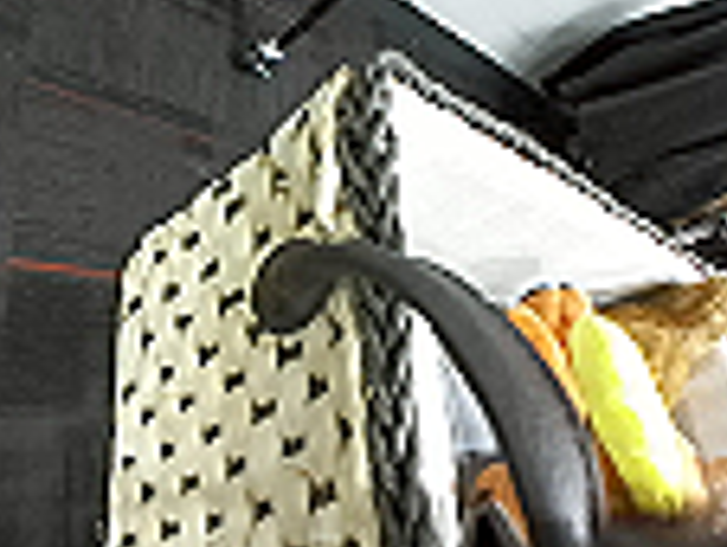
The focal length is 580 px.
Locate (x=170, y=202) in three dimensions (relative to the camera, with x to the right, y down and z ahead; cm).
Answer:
(-36.8, -13.6, 114.7)

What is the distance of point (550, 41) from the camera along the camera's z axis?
195.5 cm

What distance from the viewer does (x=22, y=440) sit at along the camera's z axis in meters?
0.872

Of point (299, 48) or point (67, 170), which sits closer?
point (67, 170)

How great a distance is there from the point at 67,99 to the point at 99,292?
35.5 centimetres

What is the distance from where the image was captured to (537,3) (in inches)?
70.74

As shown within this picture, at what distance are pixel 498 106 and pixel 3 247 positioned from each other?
172.6 cm

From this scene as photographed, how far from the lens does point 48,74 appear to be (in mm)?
1061

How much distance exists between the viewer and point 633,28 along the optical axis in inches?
63.71

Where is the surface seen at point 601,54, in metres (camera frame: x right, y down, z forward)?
(0.720, -0.662, 1.699)

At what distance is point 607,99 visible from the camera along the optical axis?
62.61 inches

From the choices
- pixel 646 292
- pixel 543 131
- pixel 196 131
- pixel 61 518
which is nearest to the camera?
pixel 646 292

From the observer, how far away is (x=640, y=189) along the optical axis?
1471 mm

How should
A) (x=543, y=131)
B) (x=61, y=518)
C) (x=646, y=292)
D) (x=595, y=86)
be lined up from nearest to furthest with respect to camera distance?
(x=646, y=292), (x=61, y=518), (x=595, y=86), (x=543, y=131)

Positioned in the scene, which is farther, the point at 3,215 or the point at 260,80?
the point at 260,80

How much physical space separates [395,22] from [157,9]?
0.824m

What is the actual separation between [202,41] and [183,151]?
0.291 meters

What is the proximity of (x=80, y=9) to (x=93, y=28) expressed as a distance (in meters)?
0.039

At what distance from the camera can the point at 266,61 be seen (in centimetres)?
132.9

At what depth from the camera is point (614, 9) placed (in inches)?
71.79

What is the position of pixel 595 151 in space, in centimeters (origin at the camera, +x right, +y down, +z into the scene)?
(65.3, -34.5, 158.2)

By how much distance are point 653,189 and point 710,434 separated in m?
1.209

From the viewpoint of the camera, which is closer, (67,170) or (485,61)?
(67,170)
